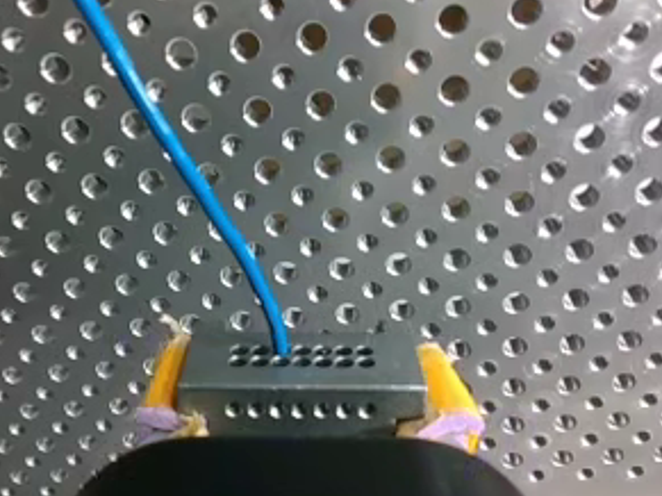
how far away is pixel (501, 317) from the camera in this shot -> roughly 10.0 inches
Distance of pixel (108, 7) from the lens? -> roughly 7.9 inches
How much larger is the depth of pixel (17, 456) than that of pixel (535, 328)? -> roughly 1.8 inches
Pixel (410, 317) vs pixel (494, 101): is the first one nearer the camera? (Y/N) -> N
